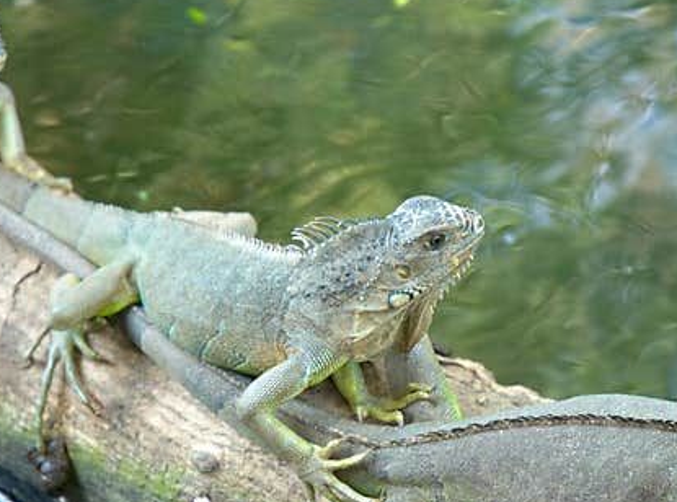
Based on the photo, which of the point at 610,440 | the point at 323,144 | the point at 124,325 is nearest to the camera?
the point at 610,440

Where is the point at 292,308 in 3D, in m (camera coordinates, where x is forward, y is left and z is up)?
(4.55, 0.13, -0.16)

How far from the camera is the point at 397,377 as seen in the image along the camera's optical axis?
4.75 meters

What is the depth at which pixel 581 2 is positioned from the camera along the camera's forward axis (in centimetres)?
811

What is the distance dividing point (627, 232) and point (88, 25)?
2964mm

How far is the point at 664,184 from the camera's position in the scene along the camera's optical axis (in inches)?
270

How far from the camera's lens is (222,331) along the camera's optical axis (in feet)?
15.4

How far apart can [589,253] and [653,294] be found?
0.34 metres

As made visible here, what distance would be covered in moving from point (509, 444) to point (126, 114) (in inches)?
143

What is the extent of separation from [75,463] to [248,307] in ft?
2.88

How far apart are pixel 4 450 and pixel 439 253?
177 cm

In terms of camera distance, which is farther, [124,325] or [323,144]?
[323,144]

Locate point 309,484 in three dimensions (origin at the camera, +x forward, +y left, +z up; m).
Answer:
(4.51, 0.08, -0.66)

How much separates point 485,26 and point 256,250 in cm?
344

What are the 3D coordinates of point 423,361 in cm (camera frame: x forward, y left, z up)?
(475, -25, -32)

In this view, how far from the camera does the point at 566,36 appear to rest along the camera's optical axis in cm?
783

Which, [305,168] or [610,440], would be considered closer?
[610,440]

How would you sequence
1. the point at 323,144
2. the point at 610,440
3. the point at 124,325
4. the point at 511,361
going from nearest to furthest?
the point at 610,440
the point at 124,325
the point at 511,361
the point at 323,144

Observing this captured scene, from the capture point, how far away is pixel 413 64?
25.3 feet

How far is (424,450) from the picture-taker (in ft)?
14.2

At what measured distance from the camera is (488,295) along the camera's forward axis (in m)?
6.38

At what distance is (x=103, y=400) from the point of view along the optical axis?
196 inches

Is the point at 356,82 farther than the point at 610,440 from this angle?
Yes
